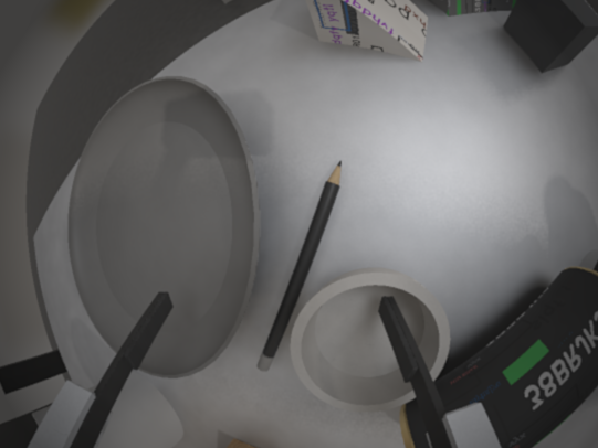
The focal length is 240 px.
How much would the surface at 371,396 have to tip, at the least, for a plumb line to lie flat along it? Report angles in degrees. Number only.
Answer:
1
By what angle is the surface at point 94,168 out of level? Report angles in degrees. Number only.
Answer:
38
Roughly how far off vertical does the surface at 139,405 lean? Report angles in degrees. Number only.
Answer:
1
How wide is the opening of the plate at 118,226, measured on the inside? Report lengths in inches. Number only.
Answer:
8.3
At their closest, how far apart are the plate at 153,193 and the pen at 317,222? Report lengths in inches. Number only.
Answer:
0.8
